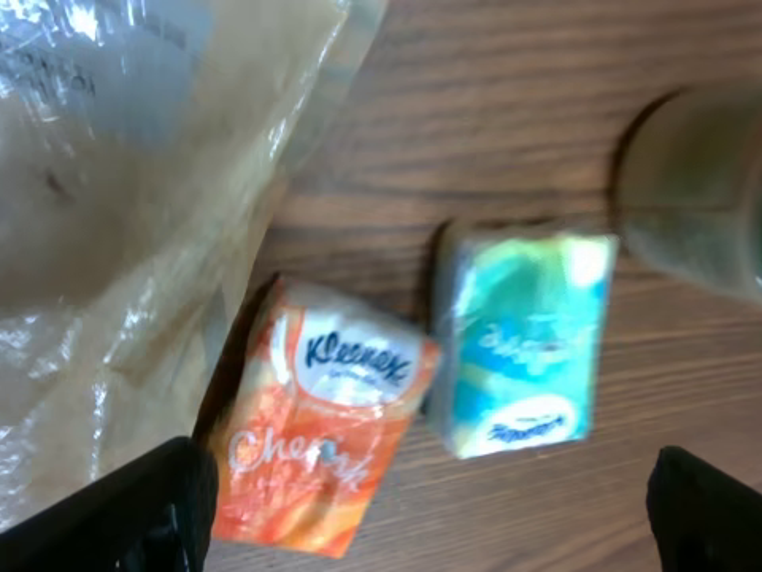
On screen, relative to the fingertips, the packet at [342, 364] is higher.
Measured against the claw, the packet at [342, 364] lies left.
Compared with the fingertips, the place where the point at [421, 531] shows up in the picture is lower.
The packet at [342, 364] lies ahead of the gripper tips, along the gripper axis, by 2 inches.
